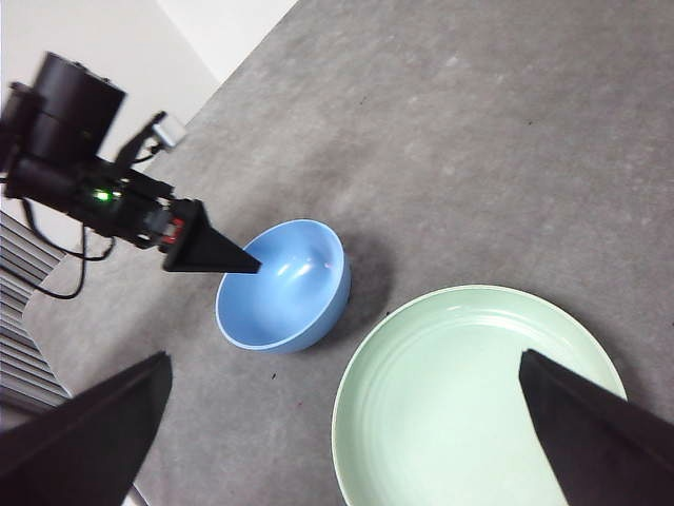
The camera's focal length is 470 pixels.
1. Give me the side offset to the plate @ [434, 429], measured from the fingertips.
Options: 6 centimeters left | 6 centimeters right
6 centimeters right
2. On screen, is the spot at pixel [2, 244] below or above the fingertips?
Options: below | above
above
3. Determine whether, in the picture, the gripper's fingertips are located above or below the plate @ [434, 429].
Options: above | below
above
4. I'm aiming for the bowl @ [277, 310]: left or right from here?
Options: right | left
left
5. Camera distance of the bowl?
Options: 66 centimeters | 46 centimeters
46 centimeters
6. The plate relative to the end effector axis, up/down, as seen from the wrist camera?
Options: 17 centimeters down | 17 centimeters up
17 centimeters down
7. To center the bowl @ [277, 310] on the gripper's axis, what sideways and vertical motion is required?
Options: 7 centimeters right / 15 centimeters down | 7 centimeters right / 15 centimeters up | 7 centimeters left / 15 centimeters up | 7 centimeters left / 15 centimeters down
7 centimeters left / 15 centimeters down
